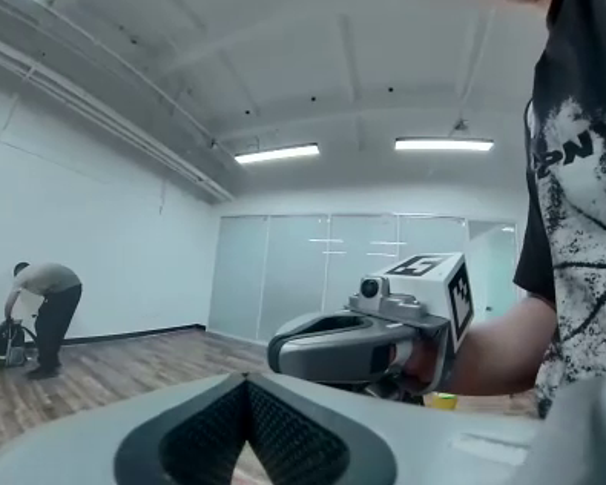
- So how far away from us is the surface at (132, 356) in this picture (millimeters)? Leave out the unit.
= 2035
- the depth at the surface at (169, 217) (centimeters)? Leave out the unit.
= 347.6
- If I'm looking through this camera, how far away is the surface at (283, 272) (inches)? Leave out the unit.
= 159.9
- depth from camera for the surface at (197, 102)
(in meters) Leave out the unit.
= 3.166
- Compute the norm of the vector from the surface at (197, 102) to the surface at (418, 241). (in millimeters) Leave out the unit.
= 4124
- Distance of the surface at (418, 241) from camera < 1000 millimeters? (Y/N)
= N
